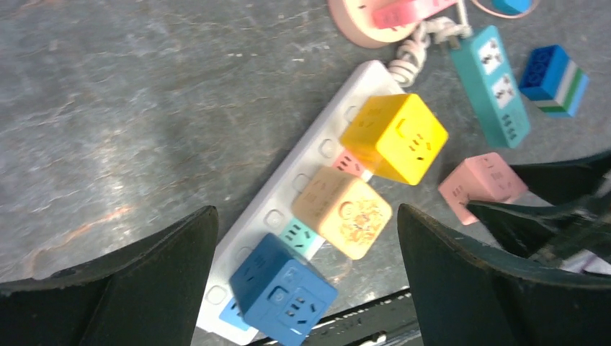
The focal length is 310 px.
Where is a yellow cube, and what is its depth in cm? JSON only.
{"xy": [395, 135], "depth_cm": 25.5}
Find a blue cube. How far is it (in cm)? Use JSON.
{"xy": [285, 295], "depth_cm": 23.4}
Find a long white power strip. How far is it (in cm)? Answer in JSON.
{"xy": [266, 216], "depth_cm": 28.2}
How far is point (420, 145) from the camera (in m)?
0.268
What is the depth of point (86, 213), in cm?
25.1
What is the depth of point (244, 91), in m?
0.288
